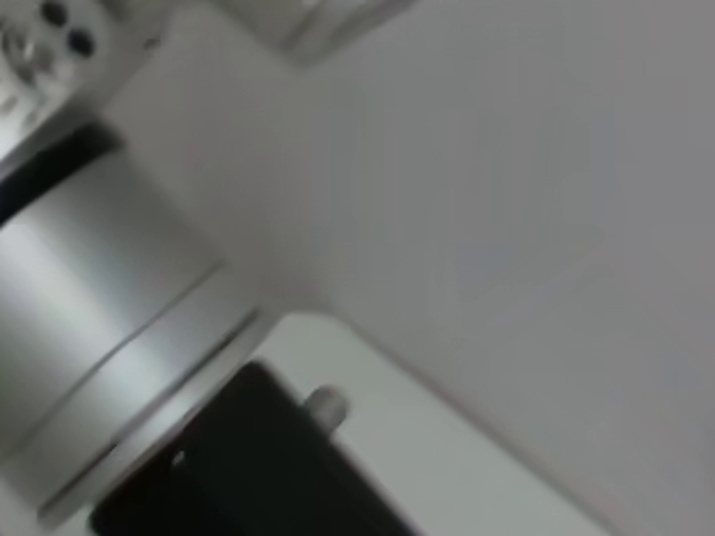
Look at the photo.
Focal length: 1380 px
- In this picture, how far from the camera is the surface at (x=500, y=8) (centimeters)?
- 59.9 cm.
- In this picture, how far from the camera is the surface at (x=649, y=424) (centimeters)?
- 59.3 cm.
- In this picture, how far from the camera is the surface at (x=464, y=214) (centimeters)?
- 67.0 cm.
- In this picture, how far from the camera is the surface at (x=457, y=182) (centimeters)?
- 66.6 cm.
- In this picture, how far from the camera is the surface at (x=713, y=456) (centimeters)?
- 56.2 cm.
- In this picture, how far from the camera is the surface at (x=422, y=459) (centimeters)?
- 68.2 cm.
